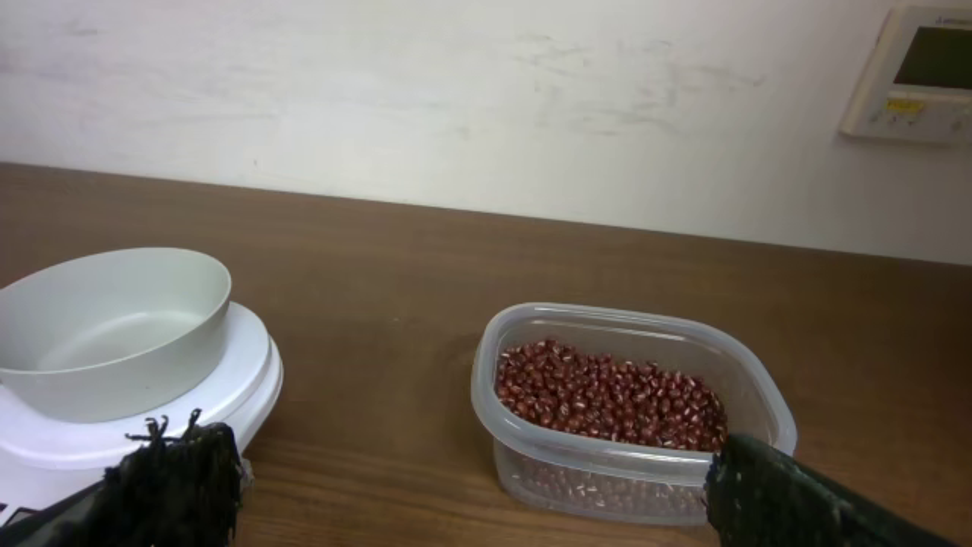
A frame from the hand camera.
- Which way and how far, on each of its three axes, should the hand travel to reach the scale located at 58,453? Give it in centimetres. Digits only. Positive means right and down and forward.
= [-20.8, 10.8, 10.7]
- Does the bowl located at 113,333 sit on the left-hand side of the gripper in this picture? Return a boolean.
= True
- how far ahead of the gripper tips is the bowl located at 113,333 along its axis
Give it in centimetres. Digits only.
= 19.1
